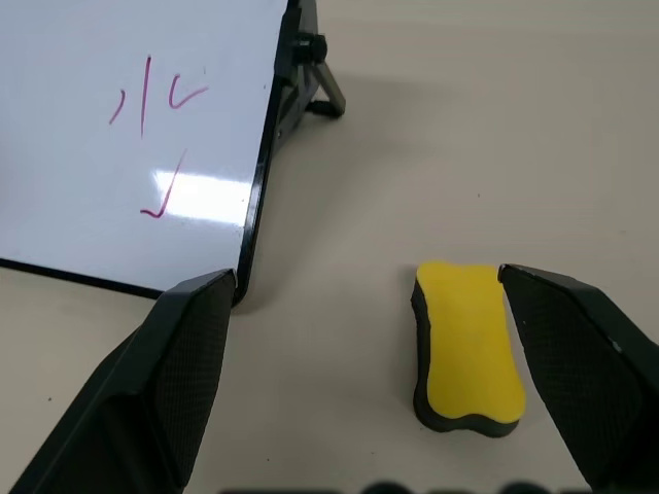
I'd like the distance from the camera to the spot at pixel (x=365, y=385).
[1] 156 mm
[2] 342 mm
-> 1
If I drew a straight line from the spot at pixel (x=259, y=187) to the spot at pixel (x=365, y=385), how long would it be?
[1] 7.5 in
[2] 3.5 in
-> 2
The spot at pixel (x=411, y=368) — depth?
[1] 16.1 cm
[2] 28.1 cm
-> 1
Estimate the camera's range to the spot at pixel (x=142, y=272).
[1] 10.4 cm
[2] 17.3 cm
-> 2
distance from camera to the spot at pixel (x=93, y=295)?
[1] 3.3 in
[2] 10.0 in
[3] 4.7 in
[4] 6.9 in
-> 4
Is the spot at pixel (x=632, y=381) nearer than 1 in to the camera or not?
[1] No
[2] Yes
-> 1
